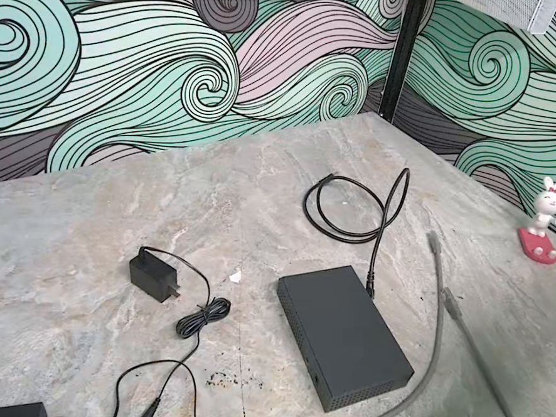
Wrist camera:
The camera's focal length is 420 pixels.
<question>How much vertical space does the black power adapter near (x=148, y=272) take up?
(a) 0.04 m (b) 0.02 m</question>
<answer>(a)</answer>
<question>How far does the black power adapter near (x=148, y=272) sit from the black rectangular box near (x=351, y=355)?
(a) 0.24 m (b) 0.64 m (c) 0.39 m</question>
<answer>(a)</answer>
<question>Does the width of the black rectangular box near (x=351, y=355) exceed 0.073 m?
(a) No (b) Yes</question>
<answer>(b)</answer>
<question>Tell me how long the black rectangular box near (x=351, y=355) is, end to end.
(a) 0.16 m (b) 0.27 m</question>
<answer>(a)</answer>
